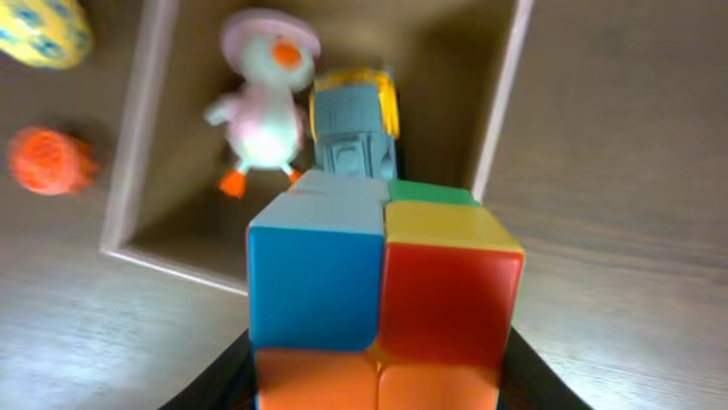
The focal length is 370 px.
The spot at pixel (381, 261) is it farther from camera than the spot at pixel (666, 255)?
no
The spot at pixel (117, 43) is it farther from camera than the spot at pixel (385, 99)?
yes
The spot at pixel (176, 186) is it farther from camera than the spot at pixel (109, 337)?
no
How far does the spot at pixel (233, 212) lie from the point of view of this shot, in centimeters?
30 cm
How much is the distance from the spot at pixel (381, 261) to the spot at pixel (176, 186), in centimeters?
22 cm
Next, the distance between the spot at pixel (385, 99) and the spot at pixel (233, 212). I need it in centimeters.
16 cm
